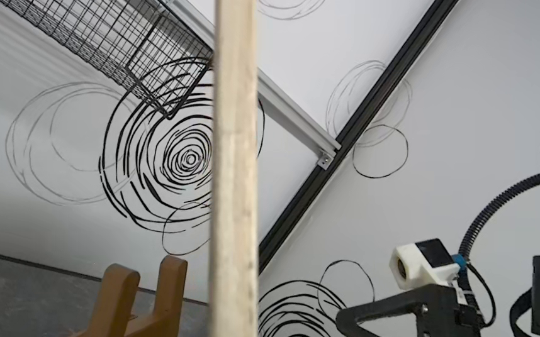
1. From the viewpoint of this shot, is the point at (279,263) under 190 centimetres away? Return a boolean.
True
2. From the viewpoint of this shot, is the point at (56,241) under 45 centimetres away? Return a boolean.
False
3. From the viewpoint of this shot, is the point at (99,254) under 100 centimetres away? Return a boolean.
True
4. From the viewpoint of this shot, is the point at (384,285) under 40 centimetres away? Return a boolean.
False
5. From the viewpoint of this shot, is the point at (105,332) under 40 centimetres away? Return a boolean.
True
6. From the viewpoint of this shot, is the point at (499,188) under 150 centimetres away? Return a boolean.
True
